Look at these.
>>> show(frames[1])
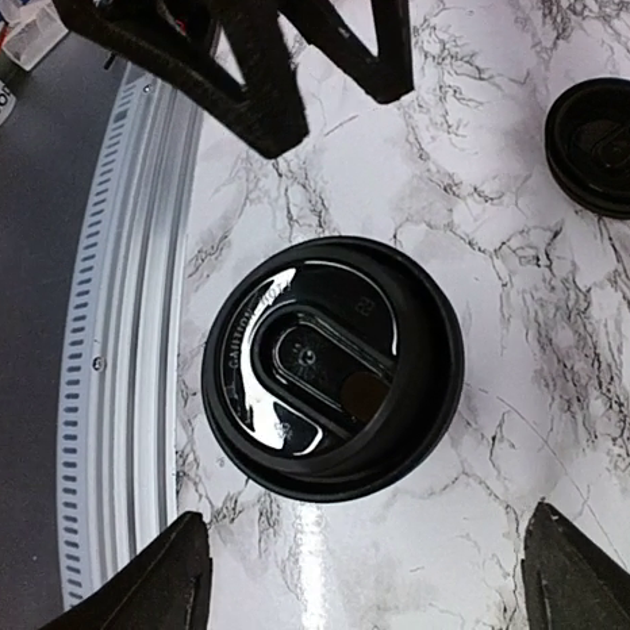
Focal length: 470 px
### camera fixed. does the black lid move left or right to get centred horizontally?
Left

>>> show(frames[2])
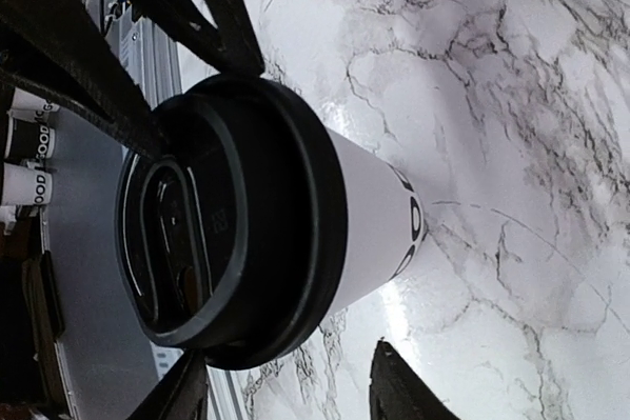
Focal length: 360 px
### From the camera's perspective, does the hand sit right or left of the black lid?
Right

